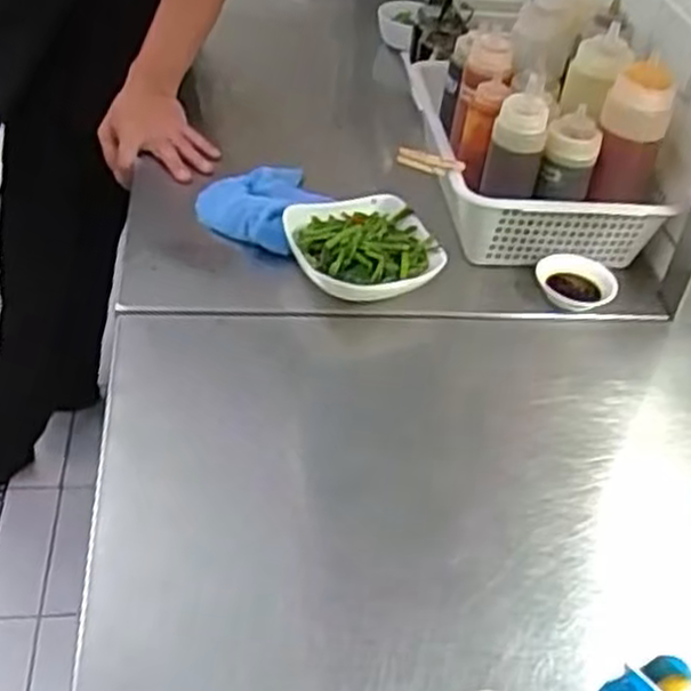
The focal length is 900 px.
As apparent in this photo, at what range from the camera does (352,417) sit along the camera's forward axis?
0.808 meters

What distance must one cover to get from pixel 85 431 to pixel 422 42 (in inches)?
40.65

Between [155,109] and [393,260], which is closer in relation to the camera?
[393,260]

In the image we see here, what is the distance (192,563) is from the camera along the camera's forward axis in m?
0.682

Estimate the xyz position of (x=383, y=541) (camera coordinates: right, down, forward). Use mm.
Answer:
(30, 154, 696)

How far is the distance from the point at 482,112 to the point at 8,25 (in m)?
0.844

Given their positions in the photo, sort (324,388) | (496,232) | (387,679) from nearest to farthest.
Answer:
(387,679) < (324,388) < (496,232)

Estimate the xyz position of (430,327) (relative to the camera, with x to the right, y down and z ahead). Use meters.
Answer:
(0.088, -0.019, 0.925)

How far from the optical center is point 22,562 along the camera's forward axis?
1.737m

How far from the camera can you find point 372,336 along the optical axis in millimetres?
919

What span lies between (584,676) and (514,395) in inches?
11.76

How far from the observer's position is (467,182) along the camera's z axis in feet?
3.084

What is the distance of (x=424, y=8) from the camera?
4.477ft

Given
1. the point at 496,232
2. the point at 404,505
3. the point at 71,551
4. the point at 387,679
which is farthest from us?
the point at 71,551

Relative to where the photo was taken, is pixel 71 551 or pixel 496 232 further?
pixel 71 551

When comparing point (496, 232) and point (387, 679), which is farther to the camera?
point (496, 232)

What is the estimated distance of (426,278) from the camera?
0.909 meters

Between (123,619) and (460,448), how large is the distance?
0.318m

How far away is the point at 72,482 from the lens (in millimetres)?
1791

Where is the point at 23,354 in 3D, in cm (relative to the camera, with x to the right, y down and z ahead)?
(-64.3, 1.9, 183.4)

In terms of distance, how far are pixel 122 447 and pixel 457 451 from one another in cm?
28.6

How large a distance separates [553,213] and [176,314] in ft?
1.291

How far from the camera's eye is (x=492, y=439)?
2.630 feet
